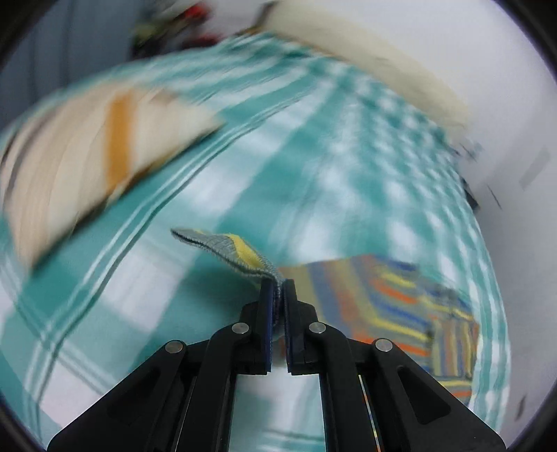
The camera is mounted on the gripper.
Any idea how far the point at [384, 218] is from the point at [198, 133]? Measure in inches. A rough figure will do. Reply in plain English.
Taking depth into account, the point at [384, 218] and the point at [198, 133] are 15 in apart.
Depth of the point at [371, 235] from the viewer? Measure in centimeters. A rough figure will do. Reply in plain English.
The camera sees the point at [371, 235] at a depth of 34 cm.
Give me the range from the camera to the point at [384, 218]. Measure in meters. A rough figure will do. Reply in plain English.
Relative to the camera, the point at [384, 218] sits at a depth of 0.39 m.
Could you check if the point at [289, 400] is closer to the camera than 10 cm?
No
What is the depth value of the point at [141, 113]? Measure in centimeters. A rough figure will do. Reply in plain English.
In this image, the depth of the point at [141, 113] is roughly 24 cm.
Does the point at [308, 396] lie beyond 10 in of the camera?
No
